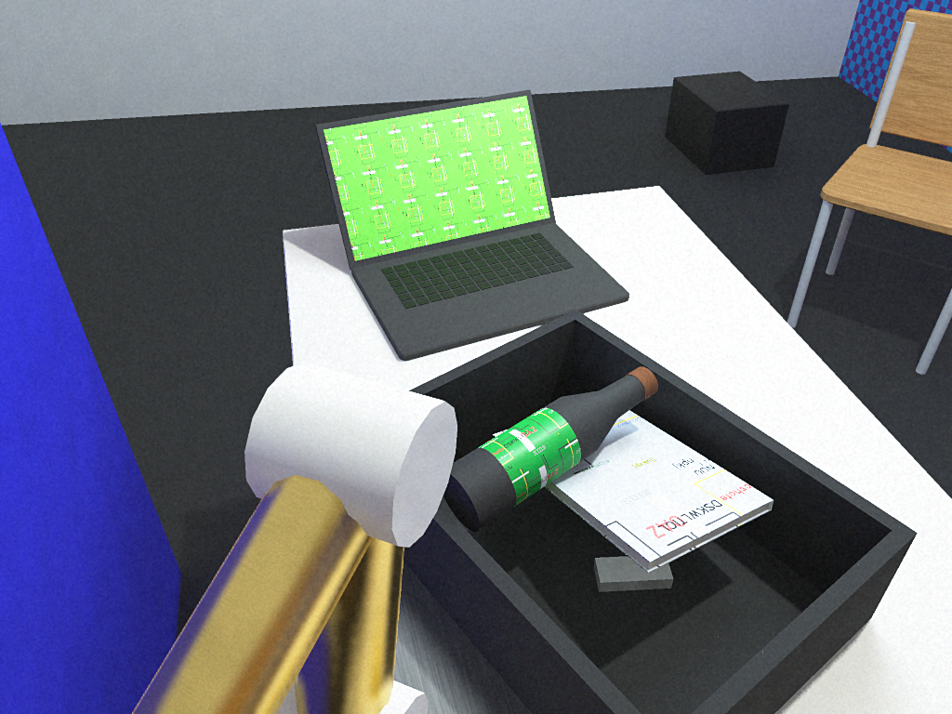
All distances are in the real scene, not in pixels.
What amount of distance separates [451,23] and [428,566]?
11.651 feet

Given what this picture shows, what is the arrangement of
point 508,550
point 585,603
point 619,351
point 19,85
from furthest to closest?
point 19,85, point 619,351, point 508,550, point 585,603

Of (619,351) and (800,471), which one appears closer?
(800,471)

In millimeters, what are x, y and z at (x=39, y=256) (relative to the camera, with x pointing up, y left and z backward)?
(150, 650, -1156)

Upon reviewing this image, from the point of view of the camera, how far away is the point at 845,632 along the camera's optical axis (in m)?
0.652

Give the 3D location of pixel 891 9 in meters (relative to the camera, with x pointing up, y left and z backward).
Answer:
(1.670, -1.997, -3.733)

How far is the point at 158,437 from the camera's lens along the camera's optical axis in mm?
2063

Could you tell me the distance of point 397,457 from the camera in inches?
12.90

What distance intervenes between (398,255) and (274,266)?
1673mm

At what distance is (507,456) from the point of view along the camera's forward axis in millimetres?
662

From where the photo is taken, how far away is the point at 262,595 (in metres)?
0.323

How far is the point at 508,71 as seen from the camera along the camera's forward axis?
3.939 metres

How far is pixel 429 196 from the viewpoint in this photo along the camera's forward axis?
118.1cm

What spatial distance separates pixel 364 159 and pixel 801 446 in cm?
71.3

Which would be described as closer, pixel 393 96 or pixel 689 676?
pixel 689 676

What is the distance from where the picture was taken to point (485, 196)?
1212 millimetres

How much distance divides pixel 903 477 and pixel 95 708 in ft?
3.615

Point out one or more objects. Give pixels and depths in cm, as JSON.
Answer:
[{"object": "laptop", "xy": [456, 224], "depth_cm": 120.0}, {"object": "book", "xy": [655, 494], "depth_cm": 68.7}]
